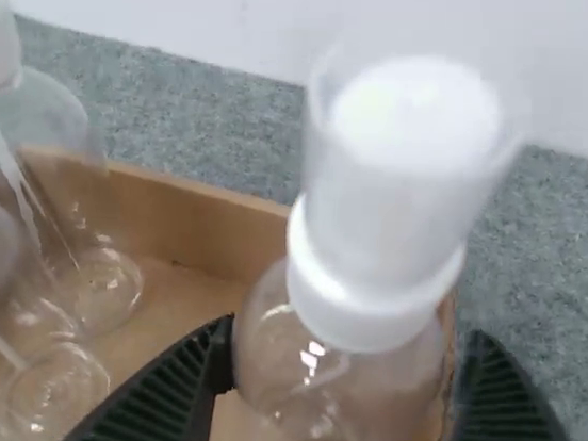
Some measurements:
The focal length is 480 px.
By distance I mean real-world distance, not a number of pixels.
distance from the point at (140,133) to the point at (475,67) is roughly 19.1 cm
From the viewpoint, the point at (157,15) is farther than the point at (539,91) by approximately 5.1 cm.
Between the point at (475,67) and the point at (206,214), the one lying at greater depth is the point at (475,67).
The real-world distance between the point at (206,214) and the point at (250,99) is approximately 14.4 cm.
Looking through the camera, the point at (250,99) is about 30.3 cm away.
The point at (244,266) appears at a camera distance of 19.6 cm.
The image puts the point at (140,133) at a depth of 28.3 cm.
